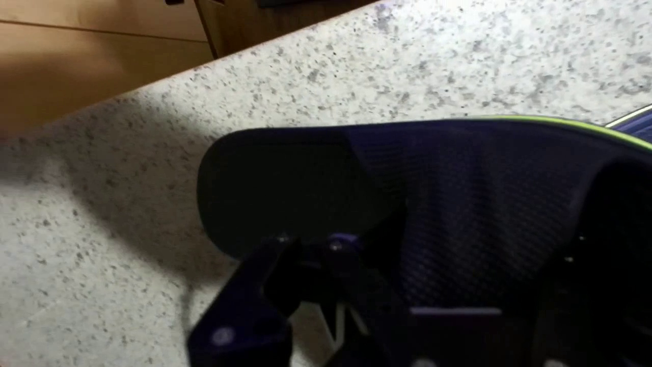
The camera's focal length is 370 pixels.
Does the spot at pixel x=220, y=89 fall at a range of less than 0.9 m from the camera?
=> yes
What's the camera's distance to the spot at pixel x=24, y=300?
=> 0.535 m
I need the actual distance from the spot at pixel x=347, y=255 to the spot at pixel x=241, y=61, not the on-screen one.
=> 0.302 m
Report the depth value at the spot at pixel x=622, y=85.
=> 0.304 m
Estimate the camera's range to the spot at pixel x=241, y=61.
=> 0.369 m
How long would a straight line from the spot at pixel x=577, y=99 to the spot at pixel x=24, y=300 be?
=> 0.720 m
